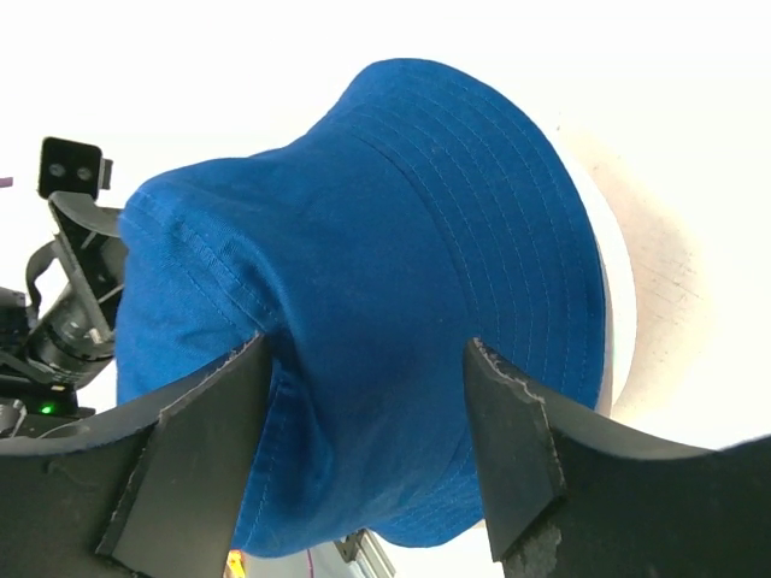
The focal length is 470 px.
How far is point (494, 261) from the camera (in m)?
0.169
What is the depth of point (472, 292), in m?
0.167
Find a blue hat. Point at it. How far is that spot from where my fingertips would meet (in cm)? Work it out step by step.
Where the fingertips would meet: at (365, 348), depth: about 14.9 cm
Blue hat: at (416, 228), depth: about 16.4 cm
Ahead = object depth - fingertip depth = 16.4 - 14.9 = 1.5 cm
Right of the fingertips: about 1.7 cm
Down from the fingertips: about -4.0 cm
Distance = sqrt(ahead^2 + right^2 + down^2) = sqrt(1.5^2 + 1.7^2 + (-4.0)^2) = 4.6 cm
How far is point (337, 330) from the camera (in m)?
0.140
